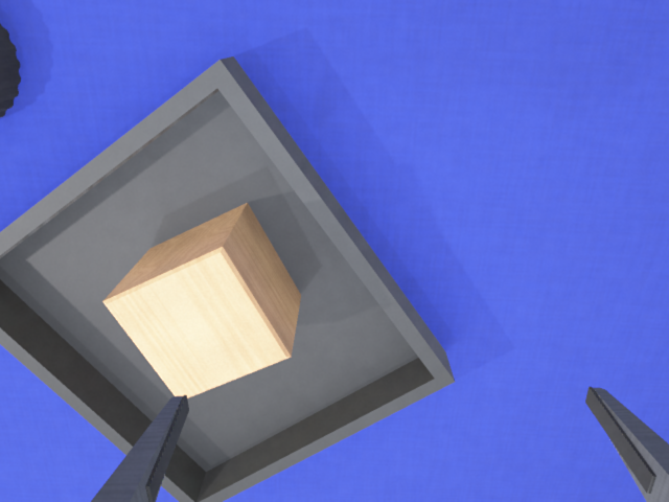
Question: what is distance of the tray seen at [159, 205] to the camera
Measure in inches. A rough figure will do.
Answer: 8 inches.

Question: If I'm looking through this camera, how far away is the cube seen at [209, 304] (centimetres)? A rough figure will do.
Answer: 18 centimetres.

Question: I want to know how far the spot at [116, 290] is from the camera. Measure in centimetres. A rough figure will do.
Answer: 18 centimetres.

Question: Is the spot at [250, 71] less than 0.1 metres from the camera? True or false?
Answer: False.

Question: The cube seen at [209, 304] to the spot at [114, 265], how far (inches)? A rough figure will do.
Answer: 3 inches.

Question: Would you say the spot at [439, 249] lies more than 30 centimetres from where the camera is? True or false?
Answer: False.

